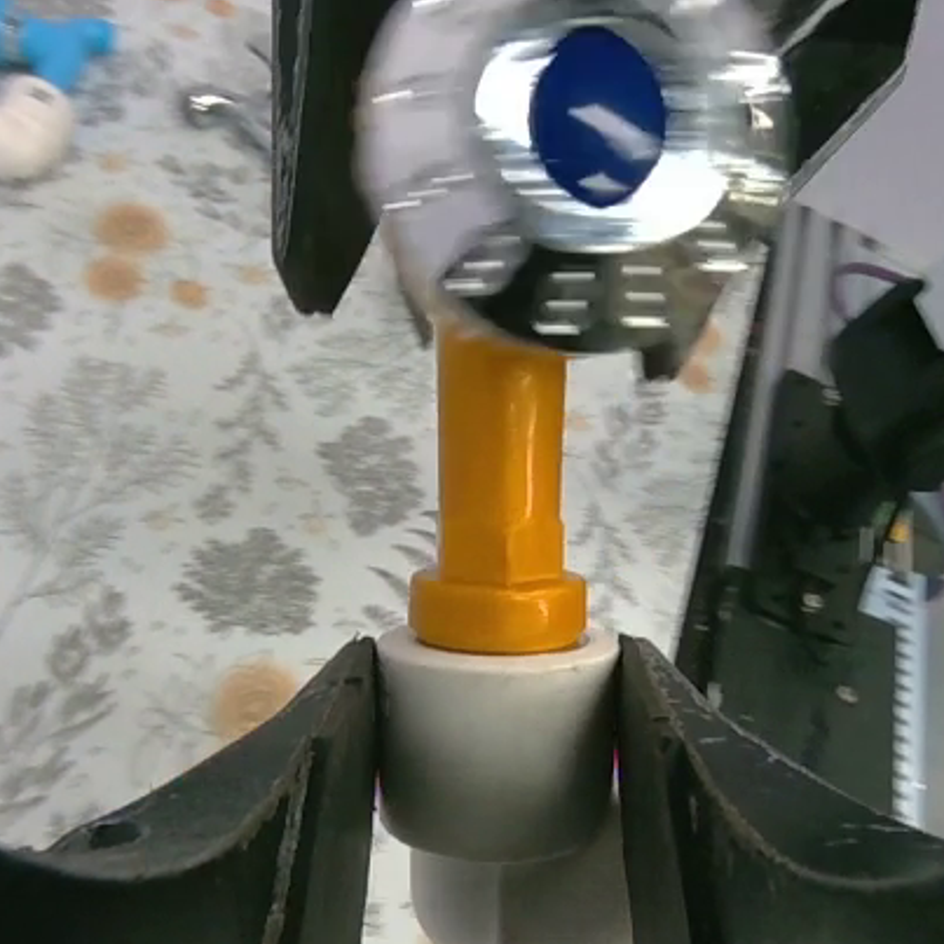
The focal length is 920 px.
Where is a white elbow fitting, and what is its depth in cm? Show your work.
Position in the image: (10, 139)
Edge pixels: (9, 78), (9, 179)
Apparent size = 179 - 78 = 101 px
Physical size ≈ 5.5 cm
Depth = focal length × physical size / apparent size = 920 × 5.5 / 101 = 50.1 cm
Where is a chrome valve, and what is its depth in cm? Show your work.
Position in the image: (577, 144)
Edge pixels: (359, 169), (788, 169)
Apparent size = 788 - 359 = 429 px
Physical size ≈ 5.1 cm
Depth = focal length × physical size / apparent size = 920 × 5.1 / 429 = 10.9 cm
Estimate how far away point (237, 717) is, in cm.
39.1
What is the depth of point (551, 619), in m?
0.128
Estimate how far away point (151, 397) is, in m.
0.457
